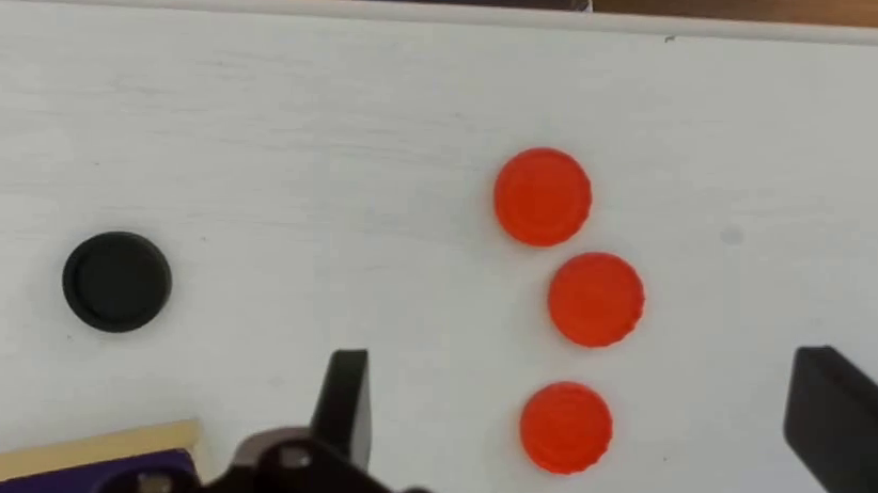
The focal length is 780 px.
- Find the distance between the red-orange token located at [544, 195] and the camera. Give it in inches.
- 10.0 inches
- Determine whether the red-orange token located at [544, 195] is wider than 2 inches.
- no
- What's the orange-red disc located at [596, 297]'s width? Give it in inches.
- 1.3 inches
